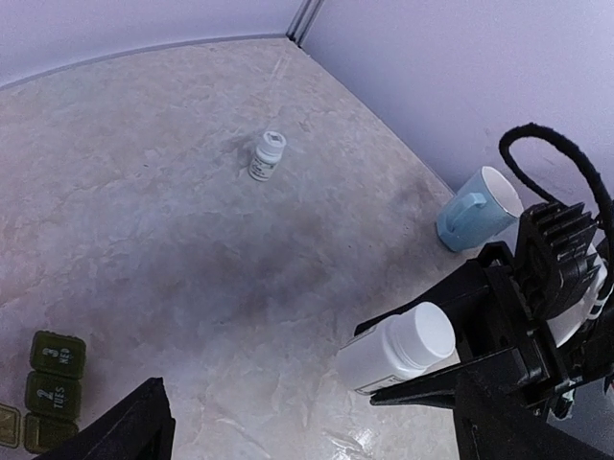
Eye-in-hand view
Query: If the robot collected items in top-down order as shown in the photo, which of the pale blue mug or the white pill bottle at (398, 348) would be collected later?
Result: The white pill bottle
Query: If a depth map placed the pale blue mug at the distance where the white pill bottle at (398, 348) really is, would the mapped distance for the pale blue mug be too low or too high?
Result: Too low
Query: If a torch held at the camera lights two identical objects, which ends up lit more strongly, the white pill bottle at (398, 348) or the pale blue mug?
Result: The white pill bottle
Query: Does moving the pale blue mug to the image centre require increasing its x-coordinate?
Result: No
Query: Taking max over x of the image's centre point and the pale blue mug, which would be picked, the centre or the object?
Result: The object
